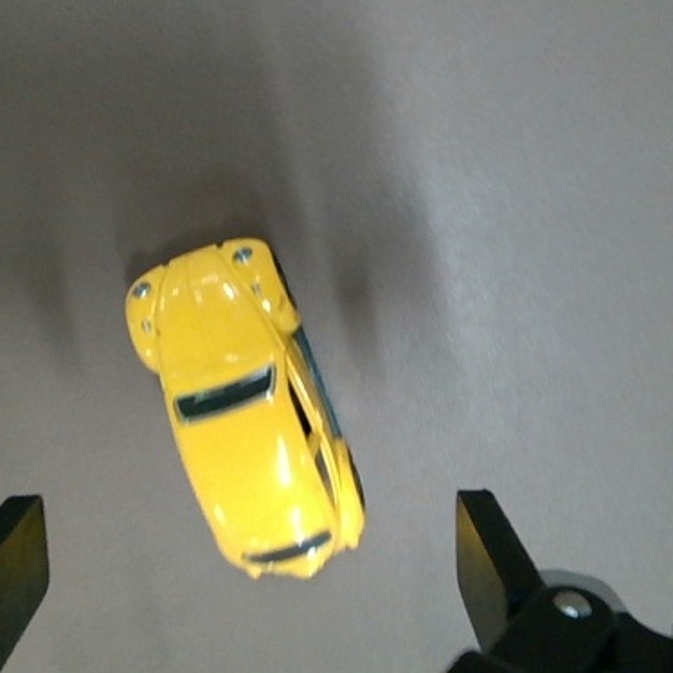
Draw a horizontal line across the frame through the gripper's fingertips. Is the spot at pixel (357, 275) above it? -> yes
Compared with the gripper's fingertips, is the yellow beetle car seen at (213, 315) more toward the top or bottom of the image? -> top
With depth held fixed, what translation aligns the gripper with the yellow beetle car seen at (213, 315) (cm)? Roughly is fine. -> 1 centimetre to the left; 4 centimetres up
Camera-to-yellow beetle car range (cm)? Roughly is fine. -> 18 centimetres
